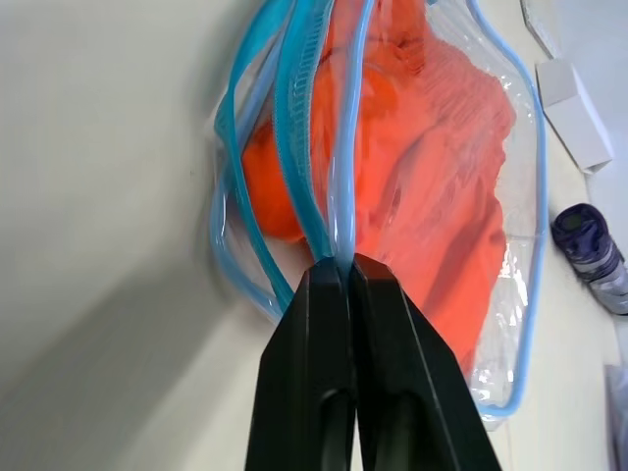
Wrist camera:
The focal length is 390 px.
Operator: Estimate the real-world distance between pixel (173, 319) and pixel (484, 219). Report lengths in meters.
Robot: About 0.143 meters.
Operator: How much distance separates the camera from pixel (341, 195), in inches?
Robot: About 3.7 inches.
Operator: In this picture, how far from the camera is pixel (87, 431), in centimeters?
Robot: About 10.1 centimeters.
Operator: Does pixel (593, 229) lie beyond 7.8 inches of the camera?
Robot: Yes.
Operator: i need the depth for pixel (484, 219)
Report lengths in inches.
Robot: About 7.1 inches.
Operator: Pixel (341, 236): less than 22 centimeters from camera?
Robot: Yes.
